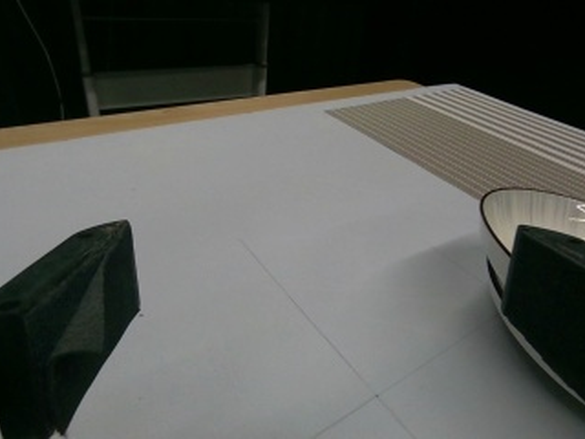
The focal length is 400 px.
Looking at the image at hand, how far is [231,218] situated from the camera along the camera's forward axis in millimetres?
295

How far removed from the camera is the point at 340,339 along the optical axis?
0.706ft

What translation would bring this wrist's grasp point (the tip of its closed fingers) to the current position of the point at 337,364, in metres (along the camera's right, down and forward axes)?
(0.016, 0.067, 0.089)

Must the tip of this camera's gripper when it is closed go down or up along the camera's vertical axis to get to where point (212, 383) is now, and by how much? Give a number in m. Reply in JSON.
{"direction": "down", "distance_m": 0.071}

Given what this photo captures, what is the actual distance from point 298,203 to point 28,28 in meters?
1.468

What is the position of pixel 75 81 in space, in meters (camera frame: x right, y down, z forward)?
(-0.808, -0.515, 1.437)

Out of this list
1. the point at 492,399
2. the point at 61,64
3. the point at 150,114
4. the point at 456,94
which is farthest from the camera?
the point at 61,64

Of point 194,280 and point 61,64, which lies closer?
point 194,280

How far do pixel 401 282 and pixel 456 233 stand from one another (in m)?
0.082

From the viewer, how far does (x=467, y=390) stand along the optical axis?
7.81 inches

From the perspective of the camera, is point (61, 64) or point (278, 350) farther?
point (61, 64)

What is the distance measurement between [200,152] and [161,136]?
5.4 cm

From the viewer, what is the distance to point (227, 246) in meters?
0.268

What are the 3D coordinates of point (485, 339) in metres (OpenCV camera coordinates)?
(0.109, 0.068, 0.227)

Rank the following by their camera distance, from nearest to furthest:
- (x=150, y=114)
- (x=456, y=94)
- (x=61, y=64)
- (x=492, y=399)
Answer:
1. (x=492, y=399)
2. (x=150, y=114)
3. (x=456, y=94)
4. (x=61, y=64)

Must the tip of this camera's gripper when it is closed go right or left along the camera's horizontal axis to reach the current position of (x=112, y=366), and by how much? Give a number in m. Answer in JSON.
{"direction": "left", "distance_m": 0.092}

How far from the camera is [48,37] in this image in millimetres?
1332

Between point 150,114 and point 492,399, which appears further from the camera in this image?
point 150,114

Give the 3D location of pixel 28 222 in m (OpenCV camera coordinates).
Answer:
(-0.181, 0.002, 0.263)

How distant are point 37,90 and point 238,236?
1498mm

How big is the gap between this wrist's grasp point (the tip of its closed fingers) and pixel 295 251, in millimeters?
159

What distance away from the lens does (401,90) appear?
25.29 inches

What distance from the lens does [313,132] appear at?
17.37 inches

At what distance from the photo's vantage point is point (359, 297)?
24.3 centimetres

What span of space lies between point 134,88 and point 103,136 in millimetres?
1302

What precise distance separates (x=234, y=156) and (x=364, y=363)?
237 mm

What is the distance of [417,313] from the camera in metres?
0.237
